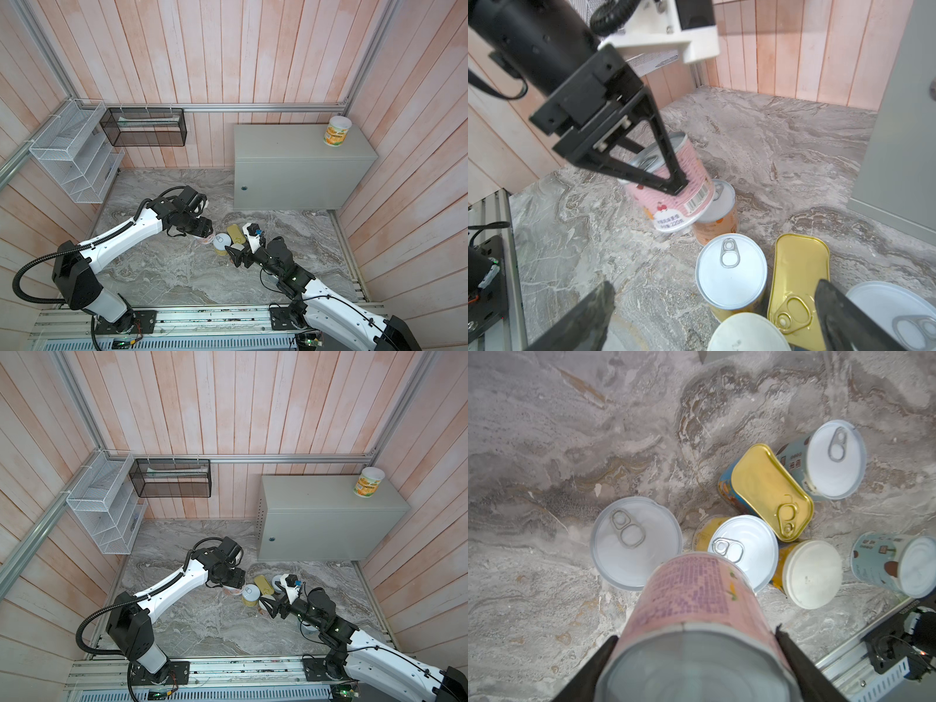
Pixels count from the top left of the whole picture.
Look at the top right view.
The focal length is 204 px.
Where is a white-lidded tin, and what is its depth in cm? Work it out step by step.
Location: (745, 338)
Opposite edges: (711, 337), (784, 337)
Apparent size = 784 - 711 = 73 px
True size: about 5.6 cm
Depth = focal length * true size / apparent size = 204 * 5.6 / 73 = 15.6 cm
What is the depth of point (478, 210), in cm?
50.7
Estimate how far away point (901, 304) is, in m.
0.164
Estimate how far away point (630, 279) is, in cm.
29.3
